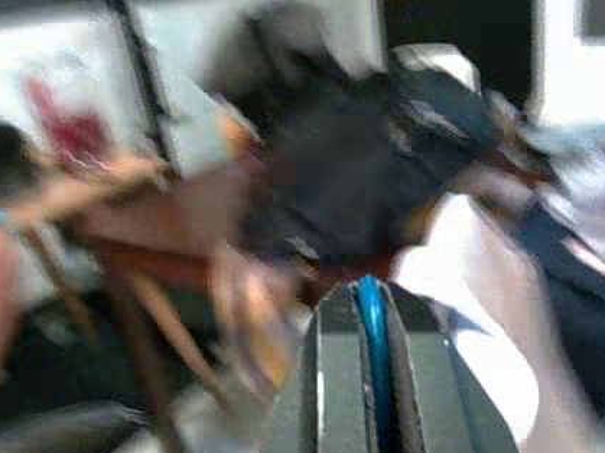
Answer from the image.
Depth estimate for the point at (582, 191), please.
1: 328.6 cm 2: 68.5 cm 3: 194.8 cm 4: 115.5 cm
Answer:
2
which is nearer, the point at (386, 297) or the point at (409, 218)
1: the point at (386, 297) 2: the point at (409, 218)
Answer:
1
Report the depth value at the point at (243, 300).
1: 78.0 cm 2: 43.0 cm
Answer:
1
Which one is more distant from the lens: the point at (576, 227) or the point at (283, 283)?
1: the point at (576, 227) 2: the point at (283, 283)
Answer:
2
depth of the point at (438, 416)
1: 14.2 cm 2: 7.3 cm
Answer:
2
So how far is the point at (243, 300) from the point at (386, 297)?
1: 147.4 cm 2: 69.2 cm
Answer:
2
Tell me how far it is between the point at (438, 416) and the point at (409, 218).
1: 240.2 cm 2: 158.2 cm 3: 104.2 cm 4: 68.7 cm
Answer:
4
